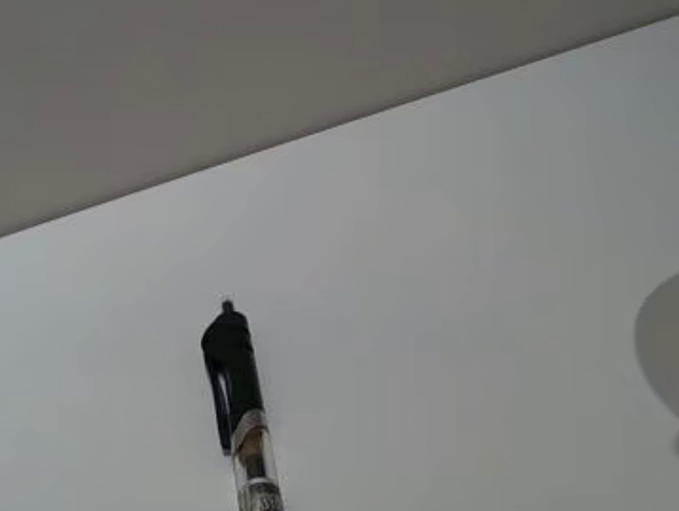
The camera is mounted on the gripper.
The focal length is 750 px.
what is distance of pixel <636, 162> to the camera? Pixel <636, 162> has a depth from the camera of 318 mm.
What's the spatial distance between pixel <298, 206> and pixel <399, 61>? Going straight from pixel <298, 206> to pixel <399, 61> covers 90 mm.
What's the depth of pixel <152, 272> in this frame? The camera is separated from pixel <152, 272> by 272 mm.
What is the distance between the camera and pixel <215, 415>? From the look of it, pixel <215, 415> is 227 mm from the camera.
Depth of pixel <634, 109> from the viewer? Pixel <634, 109> is at a depth of 347 mm.
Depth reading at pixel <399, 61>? From the lens, pixel <399, 61> is about 340 mm away.
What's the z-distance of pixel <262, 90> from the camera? From the look of it, pixel <262, 90> is 313 mm from the camera.
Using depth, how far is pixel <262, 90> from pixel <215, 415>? distance from pixel <262, 90> to pixel <215, 415> is roughly 145 mm
